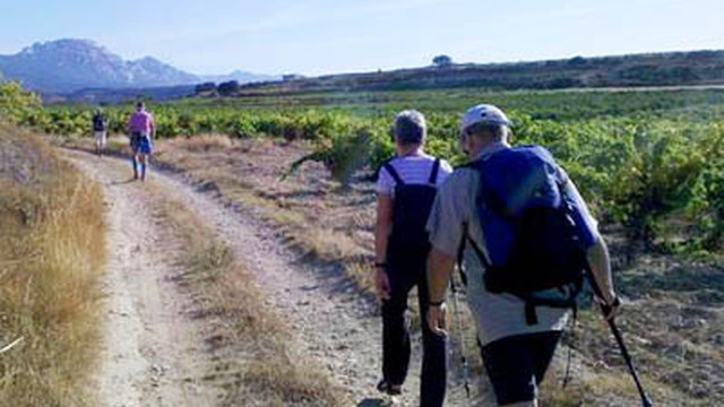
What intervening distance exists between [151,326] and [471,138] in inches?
183

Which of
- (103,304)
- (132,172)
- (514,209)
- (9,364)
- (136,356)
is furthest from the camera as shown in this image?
(132,172)

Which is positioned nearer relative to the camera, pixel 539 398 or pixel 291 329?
pixel 539 398

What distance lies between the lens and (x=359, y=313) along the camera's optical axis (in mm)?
8453

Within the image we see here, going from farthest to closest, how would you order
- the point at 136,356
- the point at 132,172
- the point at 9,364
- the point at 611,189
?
the point at 132,172, the point at 611,189, the point at 136,356, the point at 9,364

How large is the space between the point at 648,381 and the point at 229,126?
114 feet

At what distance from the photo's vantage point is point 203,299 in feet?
28.7

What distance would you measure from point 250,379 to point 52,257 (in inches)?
106

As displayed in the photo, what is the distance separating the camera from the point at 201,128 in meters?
40.3

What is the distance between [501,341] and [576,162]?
8.96 metres

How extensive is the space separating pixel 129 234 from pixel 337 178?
7.52 metres

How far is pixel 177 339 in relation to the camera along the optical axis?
24.8ft

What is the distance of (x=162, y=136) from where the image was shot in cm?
3712

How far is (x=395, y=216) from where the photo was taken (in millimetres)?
5371

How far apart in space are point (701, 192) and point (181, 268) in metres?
6.16

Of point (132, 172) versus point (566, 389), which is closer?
point (566, 389)

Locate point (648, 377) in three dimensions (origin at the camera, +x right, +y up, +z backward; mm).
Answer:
(2041, -1236, -6426)

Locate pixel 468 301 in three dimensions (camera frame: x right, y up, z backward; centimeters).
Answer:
(51, -46, -427)

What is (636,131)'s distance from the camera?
1348cm

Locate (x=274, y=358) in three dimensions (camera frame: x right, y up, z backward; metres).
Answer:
(-0.66, -1.17, -6.81)

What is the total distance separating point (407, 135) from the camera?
5.38 meters

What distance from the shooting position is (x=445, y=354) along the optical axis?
5.41 m
